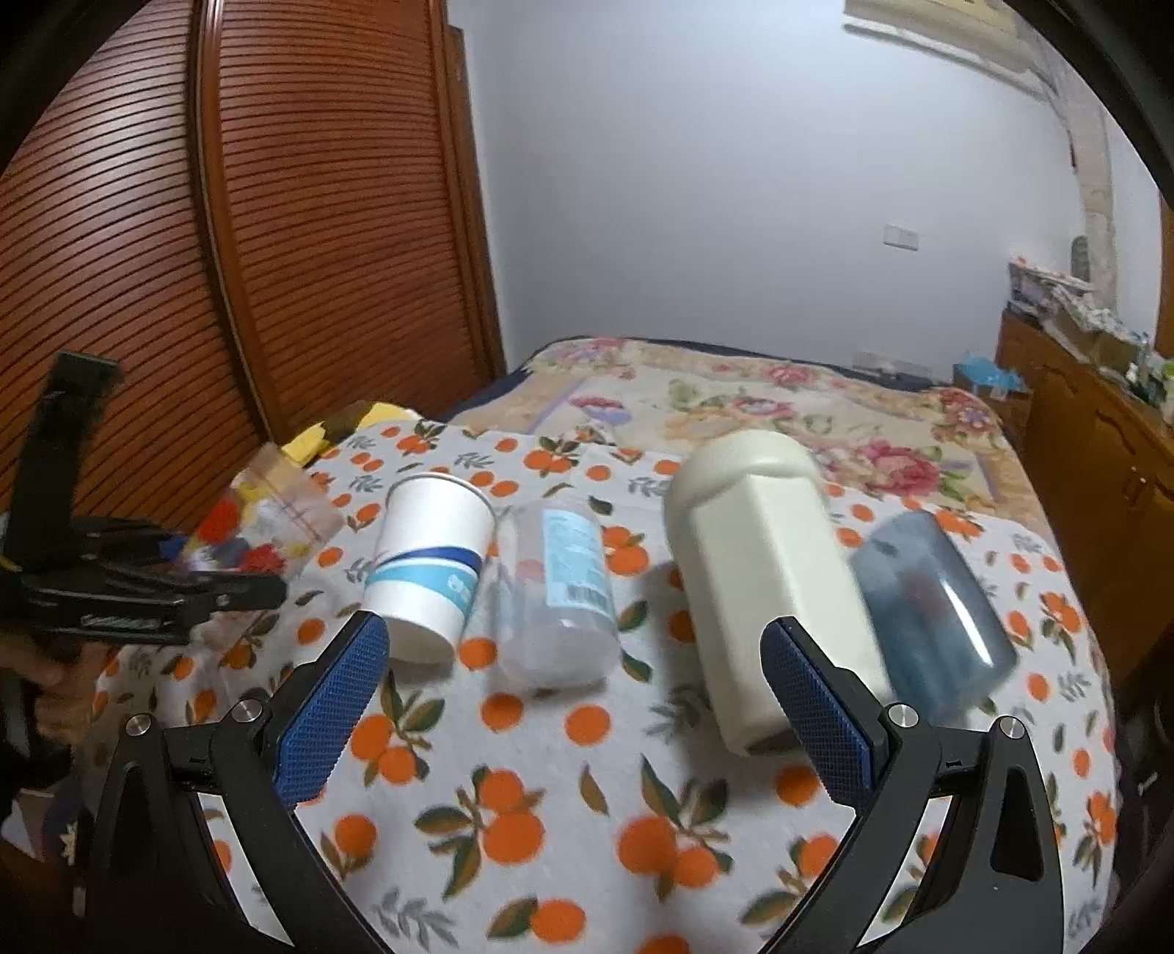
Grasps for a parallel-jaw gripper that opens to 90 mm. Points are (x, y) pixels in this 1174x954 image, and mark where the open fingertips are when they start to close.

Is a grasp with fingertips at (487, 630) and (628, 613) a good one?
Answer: Yes

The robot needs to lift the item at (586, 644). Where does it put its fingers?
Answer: [[473, 616], [640, 602]]

